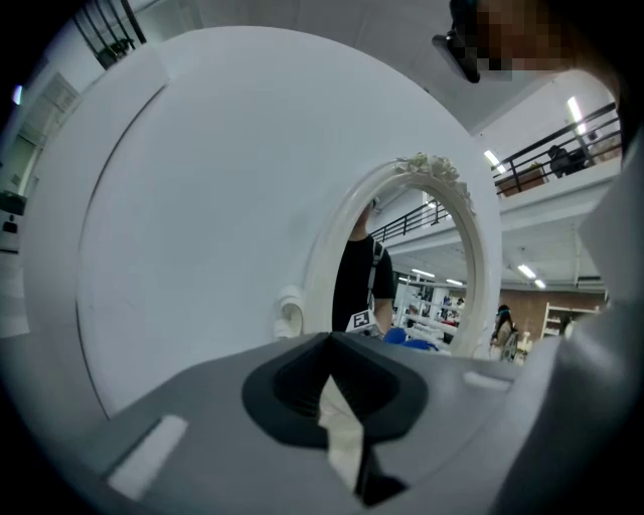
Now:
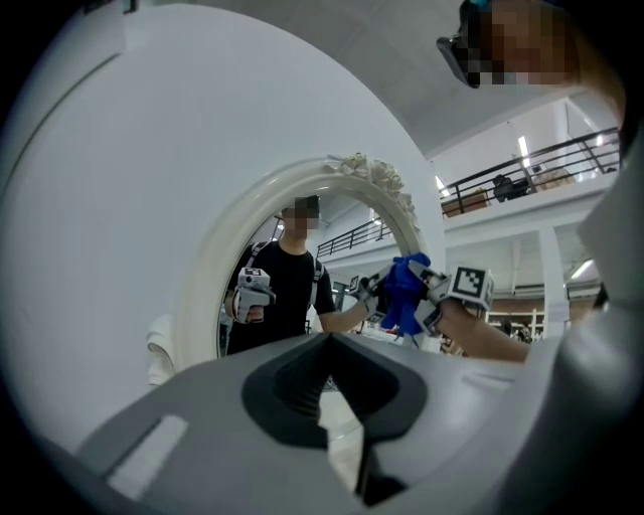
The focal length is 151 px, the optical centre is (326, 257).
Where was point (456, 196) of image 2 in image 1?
[512, 172]
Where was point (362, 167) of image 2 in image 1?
[424, 164]
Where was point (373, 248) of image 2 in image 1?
[428, 234]
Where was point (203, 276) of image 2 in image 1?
[326, 255]
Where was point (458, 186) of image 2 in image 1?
[512, 161]
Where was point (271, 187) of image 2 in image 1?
[363, 190]
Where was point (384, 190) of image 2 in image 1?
[444, 181]
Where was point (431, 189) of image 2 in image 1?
[484, 172]
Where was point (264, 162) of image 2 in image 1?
[352, 171]
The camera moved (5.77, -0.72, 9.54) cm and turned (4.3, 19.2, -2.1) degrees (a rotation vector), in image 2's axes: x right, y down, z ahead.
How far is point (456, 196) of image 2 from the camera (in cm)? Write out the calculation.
Same point in image 1: (512, 172)
Lens distortion: too large to triangulate
Depth ≈ 227.1 cm
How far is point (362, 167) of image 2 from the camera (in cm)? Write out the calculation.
Same point in image 1: (424, 164)
Lens distortion: too large to triangulate
Depth ≈ 28.2 cm
